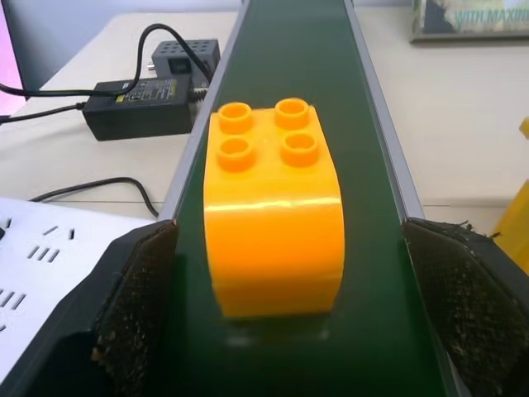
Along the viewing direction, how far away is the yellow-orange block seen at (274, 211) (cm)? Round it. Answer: 7
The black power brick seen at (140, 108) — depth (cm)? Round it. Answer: 26
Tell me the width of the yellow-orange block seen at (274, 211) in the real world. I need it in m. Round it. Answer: 0.03
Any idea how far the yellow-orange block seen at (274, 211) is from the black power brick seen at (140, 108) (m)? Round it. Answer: 0.22
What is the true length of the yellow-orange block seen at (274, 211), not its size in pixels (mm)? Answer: 59
